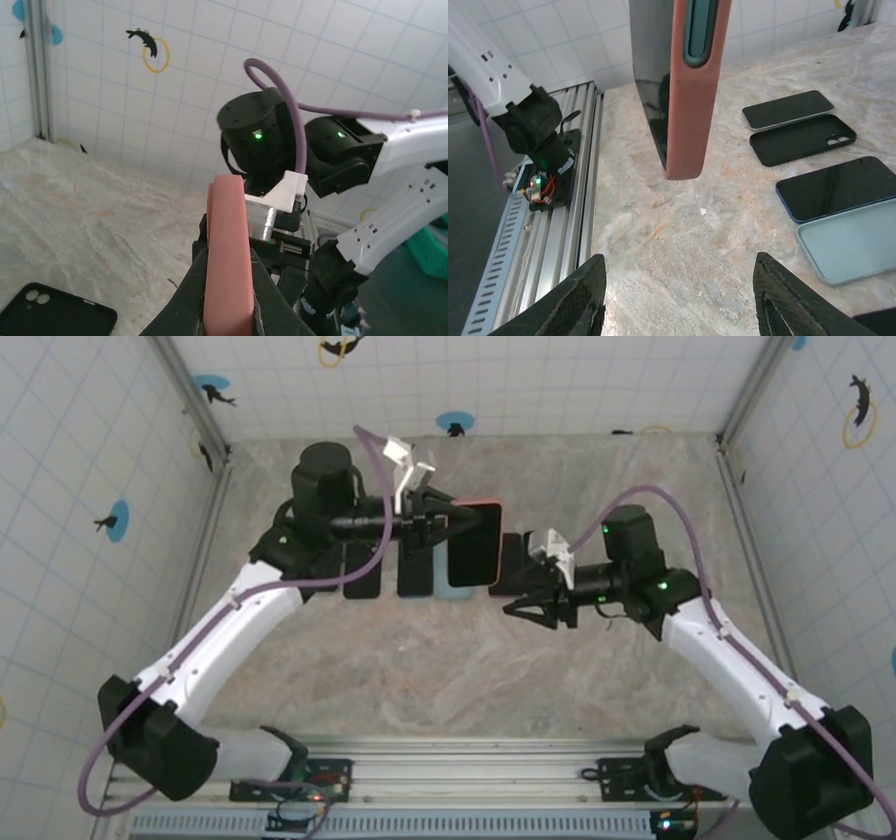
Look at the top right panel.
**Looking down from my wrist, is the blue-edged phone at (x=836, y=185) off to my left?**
No.

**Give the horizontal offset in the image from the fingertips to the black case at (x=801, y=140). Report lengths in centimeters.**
19.5 cm to the right or so.

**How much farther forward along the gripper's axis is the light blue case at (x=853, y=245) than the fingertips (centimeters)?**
17.3 cm in the pointing direction.

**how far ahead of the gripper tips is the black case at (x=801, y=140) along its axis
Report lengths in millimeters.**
340 mm from the fingertips.

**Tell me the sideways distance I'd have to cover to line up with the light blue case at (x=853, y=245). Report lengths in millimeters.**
201 mm to the right.

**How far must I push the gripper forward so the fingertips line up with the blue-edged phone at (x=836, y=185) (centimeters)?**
Roughly 24.6 cm ahead of the tips.

